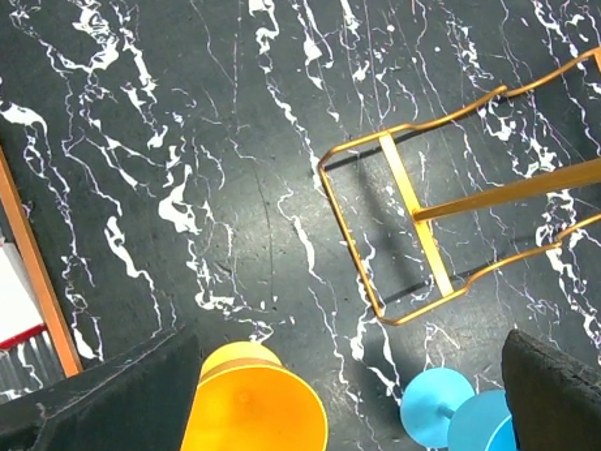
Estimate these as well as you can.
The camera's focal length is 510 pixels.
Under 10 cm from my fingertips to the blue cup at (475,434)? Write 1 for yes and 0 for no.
0

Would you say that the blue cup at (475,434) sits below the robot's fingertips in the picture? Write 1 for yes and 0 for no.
1

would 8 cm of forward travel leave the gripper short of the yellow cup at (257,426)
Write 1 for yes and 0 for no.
0

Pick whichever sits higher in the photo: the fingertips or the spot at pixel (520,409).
The fingertips

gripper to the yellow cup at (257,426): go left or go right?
Left

